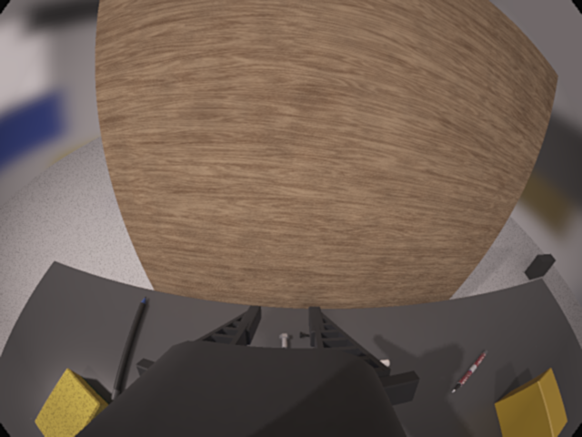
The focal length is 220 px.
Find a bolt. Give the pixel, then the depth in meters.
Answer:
[284, 340], 0.215 meters

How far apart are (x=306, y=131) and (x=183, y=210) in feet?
1.042

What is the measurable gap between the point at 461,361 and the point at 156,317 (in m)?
0.401

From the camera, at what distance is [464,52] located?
0.817 feet

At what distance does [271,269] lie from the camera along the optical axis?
0.573m

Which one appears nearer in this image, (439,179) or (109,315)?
(109,315)

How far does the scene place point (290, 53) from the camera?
0.286 metres

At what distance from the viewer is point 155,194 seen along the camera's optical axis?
0.432 metres

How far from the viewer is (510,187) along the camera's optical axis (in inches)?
16.71

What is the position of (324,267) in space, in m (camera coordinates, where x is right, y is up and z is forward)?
(0.088, -0.129, 0.573)

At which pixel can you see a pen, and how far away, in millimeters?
[127, 350], 164 millimeters

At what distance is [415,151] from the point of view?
386mm

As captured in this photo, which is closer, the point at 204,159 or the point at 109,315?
the point at 109,315

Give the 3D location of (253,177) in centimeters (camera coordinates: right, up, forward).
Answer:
(-7.3, 7.9, 42.0)

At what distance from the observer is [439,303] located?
0.275 meters

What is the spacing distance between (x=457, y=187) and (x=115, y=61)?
2.638ft

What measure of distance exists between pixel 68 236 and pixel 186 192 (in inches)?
76.73

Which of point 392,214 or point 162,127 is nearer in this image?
point 162,127

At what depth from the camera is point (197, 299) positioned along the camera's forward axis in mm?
248
